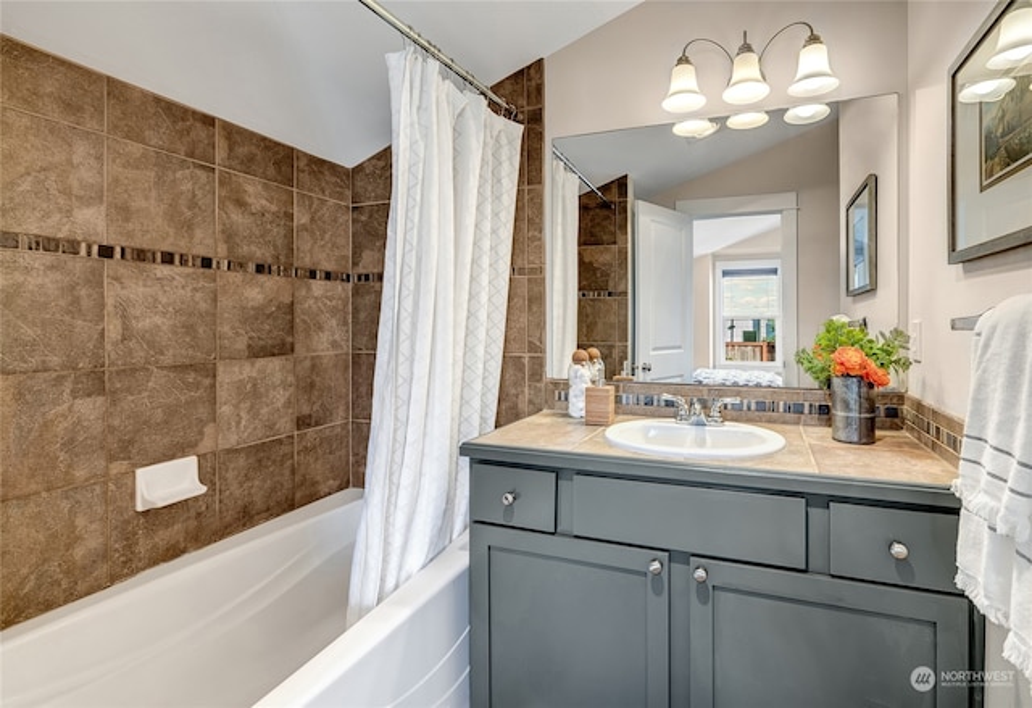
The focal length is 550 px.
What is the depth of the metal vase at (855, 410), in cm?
150.6
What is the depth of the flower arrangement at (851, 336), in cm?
157.6
